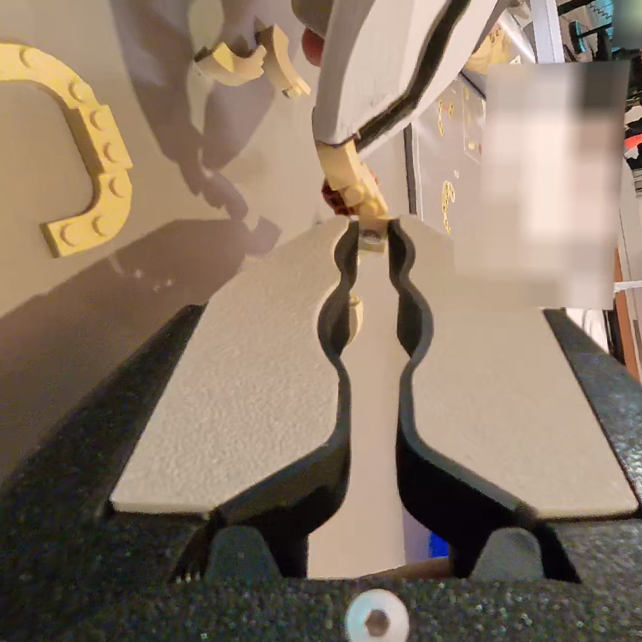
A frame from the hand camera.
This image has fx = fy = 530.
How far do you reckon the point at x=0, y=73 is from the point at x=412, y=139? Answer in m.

0.191 meters

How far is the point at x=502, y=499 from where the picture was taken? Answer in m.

0.066 meters

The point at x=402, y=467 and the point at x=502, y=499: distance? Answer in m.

0.017 meters

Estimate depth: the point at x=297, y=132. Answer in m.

0.198 meters

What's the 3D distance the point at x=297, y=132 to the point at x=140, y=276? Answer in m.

0.090 meters

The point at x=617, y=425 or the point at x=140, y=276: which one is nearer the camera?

the point at x=617, y=425

